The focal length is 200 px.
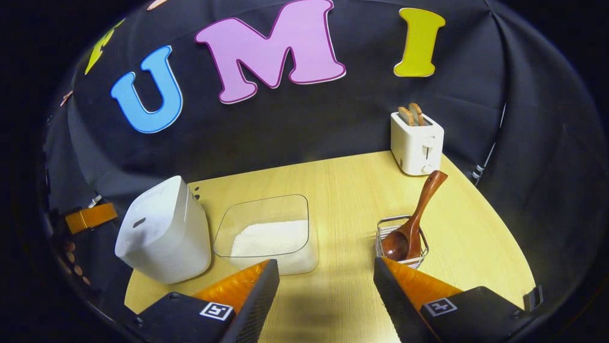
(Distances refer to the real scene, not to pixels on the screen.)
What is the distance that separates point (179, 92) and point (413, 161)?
0.73m

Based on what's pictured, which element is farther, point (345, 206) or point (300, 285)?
point (345, 206)

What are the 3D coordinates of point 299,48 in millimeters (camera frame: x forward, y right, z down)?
(396, -20, -350)

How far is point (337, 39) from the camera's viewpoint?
0.38 meters

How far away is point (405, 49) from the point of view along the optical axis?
393 mm

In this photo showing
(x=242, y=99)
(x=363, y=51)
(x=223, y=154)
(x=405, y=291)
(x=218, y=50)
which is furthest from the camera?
(x=223, y=154)

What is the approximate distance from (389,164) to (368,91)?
287mm

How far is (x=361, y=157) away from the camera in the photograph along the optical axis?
0.70 m

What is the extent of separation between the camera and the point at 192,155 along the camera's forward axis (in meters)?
0.64

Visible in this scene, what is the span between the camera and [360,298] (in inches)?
10.61

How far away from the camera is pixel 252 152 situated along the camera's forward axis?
0.68m

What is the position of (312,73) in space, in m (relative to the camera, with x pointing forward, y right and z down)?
(0.456, 0.016, -0.297)

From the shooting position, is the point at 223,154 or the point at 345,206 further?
the point at 223,154

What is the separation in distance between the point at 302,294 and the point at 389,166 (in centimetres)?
51.5

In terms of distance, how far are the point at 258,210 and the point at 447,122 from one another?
72.1cm

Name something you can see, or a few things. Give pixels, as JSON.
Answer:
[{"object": "clear rice container", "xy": [266, 230]}, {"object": "wire chopstick holder", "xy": [380, 236]}]

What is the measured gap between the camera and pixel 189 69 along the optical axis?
1.279 ft

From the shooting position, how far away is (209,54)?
14.64 inches
